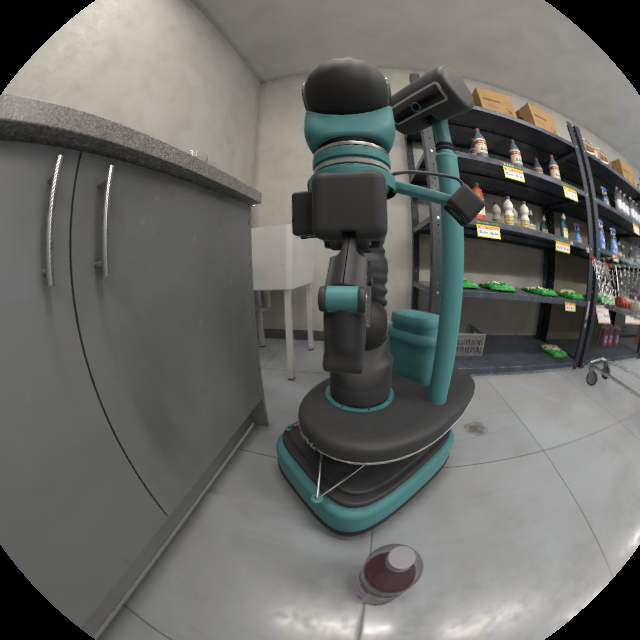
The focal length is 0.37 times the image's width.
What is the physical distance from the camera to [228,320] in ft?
2.111

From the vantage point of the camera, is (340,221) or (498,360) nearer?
(340,221)

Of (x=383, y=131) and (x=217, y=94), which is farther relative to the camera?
(x=217, y=94)

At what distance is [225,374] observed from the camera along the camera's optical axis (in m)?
0.626

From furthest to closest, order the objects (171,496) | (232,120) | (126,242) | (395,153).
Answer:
(395,153) > (232,120) > (171,496) > (126,242)

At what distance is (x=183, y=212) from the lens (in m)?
0.421

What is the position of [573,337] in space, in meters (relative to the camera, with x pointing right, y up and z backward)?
(2.712, -0.187, -1.459)

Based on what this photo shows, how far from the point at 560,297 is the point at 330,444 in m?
1.808

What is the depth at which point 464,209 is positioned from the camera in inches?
5.42

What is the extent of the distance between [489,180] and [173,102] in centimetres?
212.9

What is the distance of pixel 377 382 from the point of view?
1.613ft

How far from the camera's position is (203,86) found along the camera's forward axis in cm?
86.4

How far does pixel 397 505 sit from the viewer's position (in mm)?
450

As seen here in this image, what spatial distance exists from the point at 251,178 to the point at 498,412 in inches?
95.24

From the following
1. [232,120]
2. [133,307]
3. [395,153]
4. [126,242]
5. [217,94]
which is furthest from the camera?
[395,153]

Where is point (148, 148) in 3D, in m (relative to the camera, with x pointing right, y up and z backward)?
(-0.292, 0.292, -0.248)

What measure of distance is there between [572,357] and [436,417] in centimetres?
194.3

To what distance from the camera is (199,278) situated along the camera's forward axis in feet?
1.661

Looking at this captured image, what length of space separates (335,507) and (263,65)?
2.988m

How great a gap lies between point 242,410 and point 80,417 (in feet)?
1.804

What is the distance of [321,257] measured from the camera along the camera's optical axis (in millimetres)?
1865

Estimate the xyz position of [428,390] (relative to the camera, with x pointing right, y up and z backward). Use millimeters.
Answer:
(286, -186, -557)
